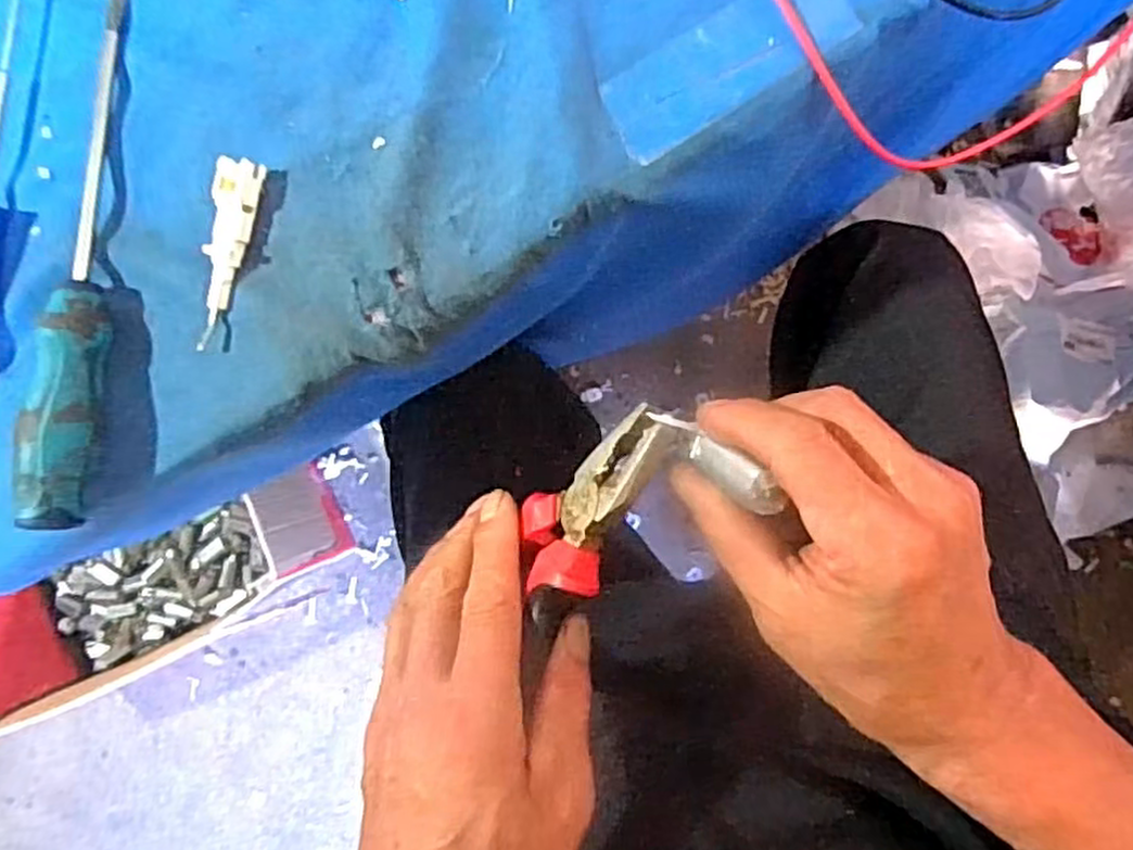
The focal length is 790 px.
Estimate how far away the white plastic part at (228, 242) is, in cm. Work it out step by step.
Edges: (244, 157), (203, 351)
Physical size ~ 9.0 cm
Apparent size = sqrt((244 - 203)**2 + (351 - 157)**2) = 198 px
Distance from the camera = focal length * physical size / apparent size = 790 * 9.0 / 198 = 35.9 cm
